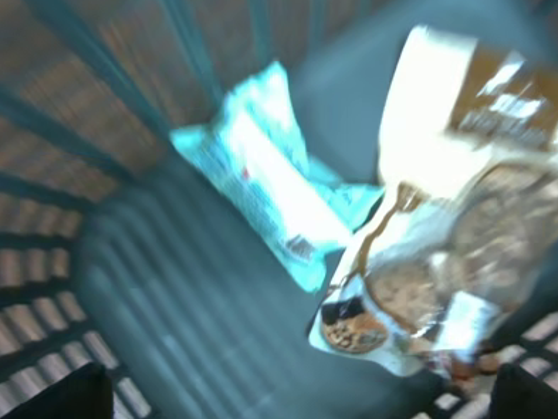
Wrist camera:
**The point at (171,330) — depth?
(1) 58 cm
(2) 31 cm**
(2) 31 cm

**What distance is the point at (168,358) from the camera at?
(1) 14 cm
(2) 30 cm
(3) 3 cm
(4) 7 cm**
(2) 30 cm

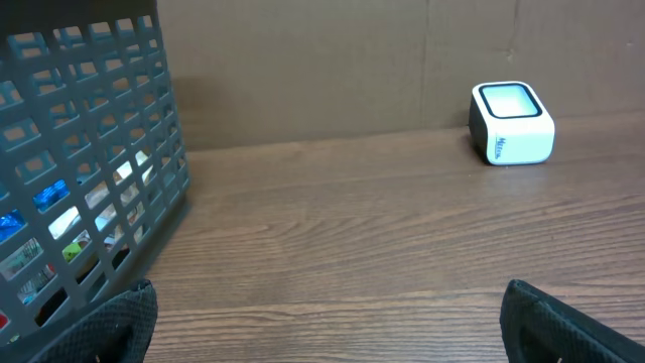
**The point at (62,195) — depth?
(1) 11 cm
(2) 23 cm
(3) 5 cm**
(2) 23 cm

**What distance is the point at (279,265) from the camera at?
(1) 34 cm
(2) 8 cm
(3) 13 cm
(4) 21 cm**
(1) 34 cm

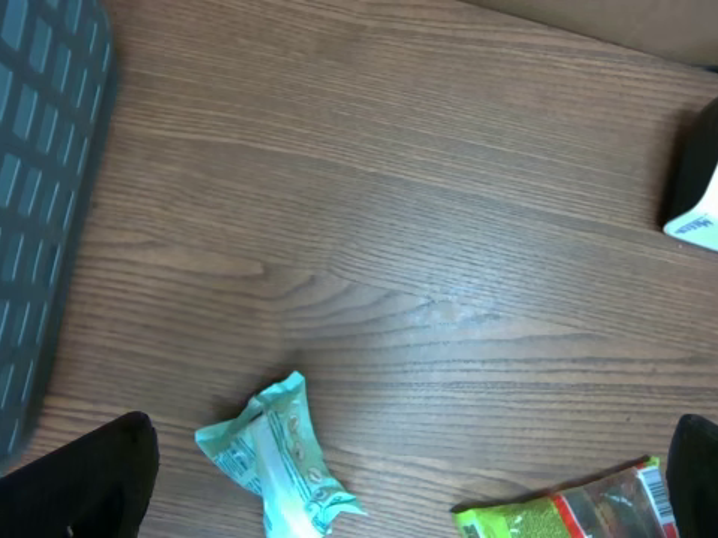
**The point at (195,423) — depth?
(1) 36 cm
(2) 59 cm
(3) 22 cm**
(1) 36 cm

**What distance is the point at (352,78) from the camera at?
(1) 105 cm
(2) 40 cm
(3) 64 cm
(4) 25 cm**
(2) 40 cm

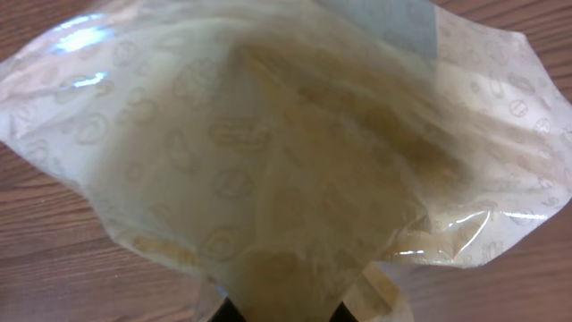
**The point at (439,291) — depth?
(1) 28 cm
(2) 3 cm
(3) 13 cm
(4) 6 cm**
(1) 28 cm

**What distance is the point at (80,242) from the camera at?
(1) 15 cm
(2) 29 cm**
(2) 29 cm

